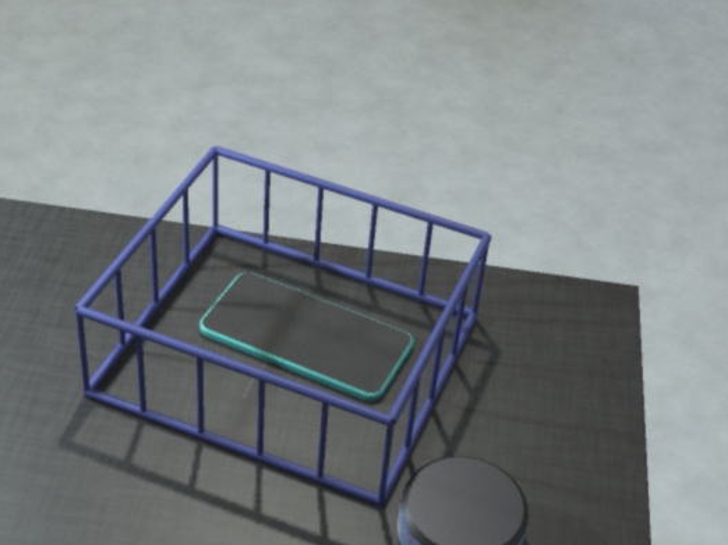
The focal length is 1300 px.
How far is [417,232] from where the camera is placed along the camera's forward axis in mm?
2382

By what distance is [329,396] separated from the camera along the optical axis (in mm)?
849

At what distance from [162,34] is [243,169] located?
490 millimetres

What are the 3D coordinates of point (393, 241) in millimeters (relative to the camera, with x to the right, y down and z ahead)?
(54, -56, 2358)

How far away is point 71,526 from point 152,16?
2118 millimetres

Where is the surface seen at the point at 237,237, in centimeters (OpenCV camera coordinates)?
(-10.4, -2.9, 108.1)

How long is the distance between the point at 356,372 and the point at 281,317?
8.0 cm

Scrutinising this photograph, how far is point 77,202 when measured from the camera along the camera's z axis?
2375 millimetres

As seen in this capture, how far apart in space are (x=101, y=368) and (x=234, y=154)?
0.20 metres

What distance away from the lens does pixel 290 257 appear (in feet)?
3.52

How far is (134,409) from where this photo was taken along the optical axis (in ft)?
3.08

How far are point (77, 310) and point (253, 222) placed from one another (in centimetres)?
148.3

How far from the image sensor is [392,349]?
3.271 feet

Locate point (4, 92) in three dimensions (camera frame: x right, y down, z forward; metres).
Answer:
(-0.712, -0.358, 2.600)

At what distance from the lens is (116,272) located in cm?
92.3

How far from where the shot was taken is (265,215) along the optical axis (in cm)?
105.4

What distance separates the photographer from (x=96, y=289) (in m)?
0.91
